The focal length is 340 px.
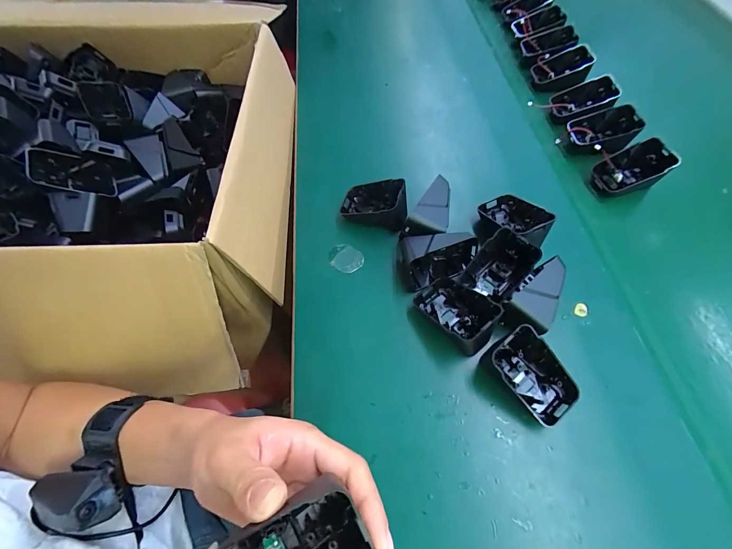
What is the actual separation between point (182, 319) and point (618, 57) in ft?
5.33

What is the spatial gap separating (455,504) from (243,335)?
1.032 ft

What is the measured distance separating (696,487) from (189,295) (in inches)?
16.30

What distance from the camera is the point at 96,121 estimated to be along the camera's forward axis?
0.41m

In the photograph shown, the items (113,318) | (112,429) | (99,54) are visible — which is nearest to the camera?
(112,429)

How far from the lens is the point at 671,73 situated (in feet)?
3.83

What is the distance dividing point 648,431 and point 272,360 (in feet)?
1.37

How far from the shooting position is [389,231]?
1.173ft

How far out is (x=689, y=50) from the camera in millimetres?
1113

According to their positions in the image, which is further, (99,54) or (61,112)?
(99,54)

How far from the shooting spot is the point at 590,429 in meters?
0.26

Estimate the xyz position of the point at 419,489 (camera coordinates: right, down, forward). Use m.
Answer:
(0.038, 0.155, 0.245)

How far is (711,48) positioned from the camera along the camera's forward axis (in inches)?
42.22

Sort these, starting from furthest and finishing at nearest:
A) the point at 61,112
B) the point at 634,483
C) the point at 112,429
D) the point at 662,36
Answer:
the point at 662,36 → the point at 61,112 → the point at 112,429 → the point at 634,483

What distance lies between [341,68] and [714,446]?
0.68 meters

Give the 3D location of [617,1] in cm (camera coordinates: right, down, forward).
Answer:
(81.1, -88.3, 109.3)

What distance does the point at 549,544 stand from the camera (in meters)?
0.22

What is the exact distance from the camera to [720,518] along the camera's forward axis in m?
0.23

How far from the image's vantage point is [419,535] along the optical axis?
232mm

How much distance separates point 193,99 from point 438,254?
1.329ft

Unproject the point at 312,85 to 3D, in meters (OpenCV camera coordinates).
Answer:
(-0.107, -0.377, 0.673)

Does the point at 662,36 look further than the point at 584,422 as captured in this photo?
Yes

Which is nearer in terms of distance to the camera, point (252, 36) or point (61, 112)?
point (61, 112)
